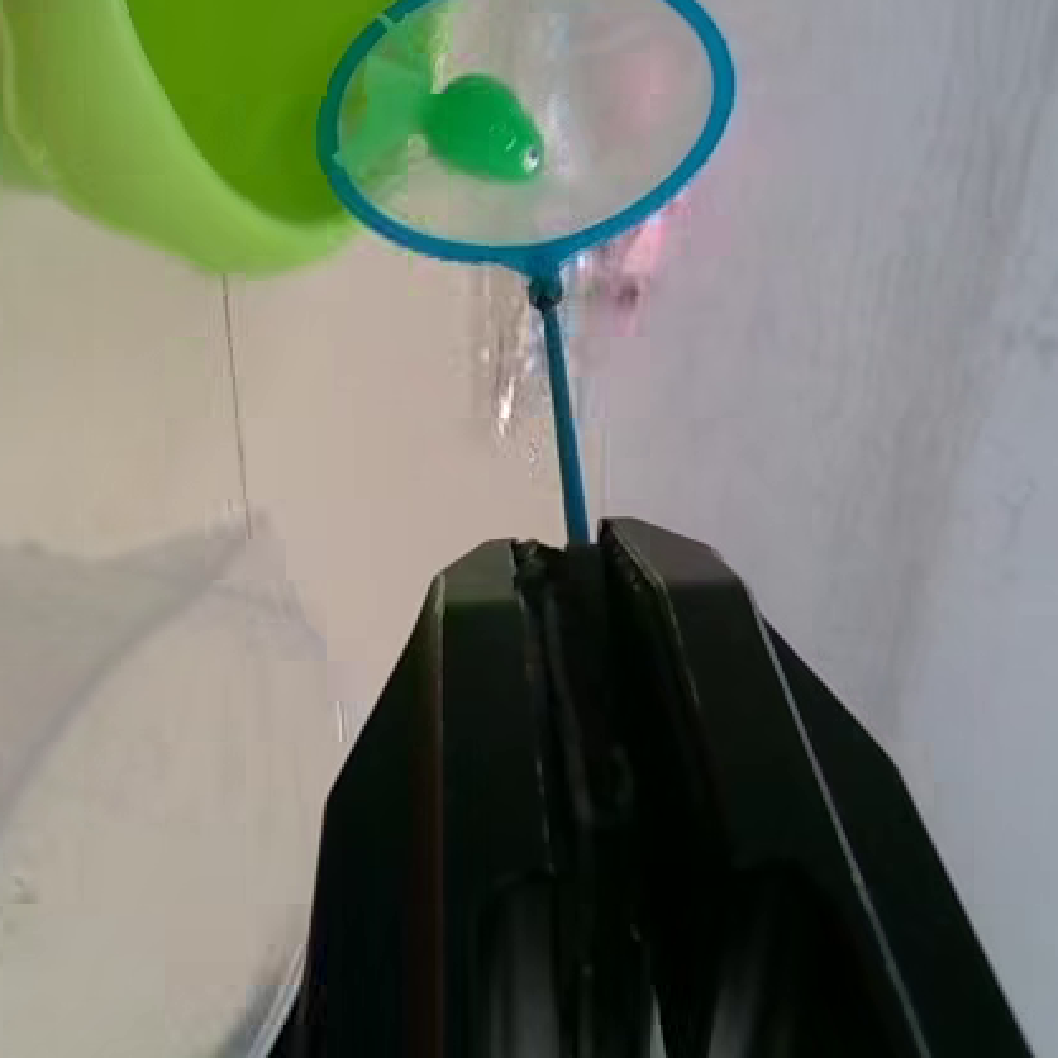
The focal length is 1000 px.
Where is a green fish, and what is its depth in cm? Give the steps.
Position in the image: (484, 125)
Edges: (354, 114), (531, 120)
Span in the image = √((531 - 354)² + (120 - 114)²) = 177 px
True span ≈ 3.2 cm
Depth = focal length × true span / span in the image = 1000 × 3.2 / 177 = 18.1 cm
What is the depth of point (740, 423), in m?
0.698
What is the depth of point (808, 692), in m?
0.066
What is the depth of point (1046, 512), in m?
0.640
